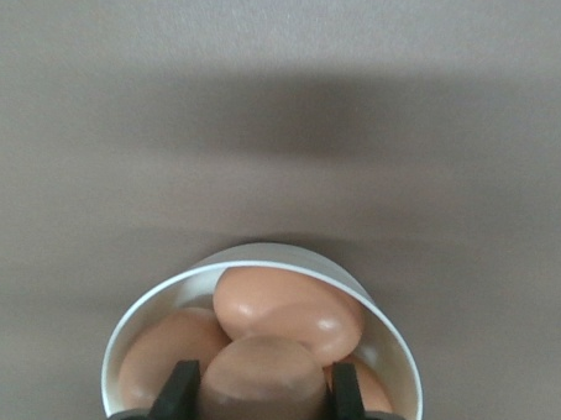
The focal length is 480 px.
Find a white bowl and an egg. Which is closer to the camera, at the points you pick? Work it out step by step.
White bowl: pixel (383, 348), depth: about 19.3 cm
Egg: pixel (260, 302), depth: about 16.8 cm
Depths: 16.8 < 19.3
Closer: egg
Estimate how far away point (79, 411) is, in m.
0.242
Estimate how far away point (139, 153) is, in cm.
19.6
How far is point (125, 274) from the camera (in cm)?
21.4
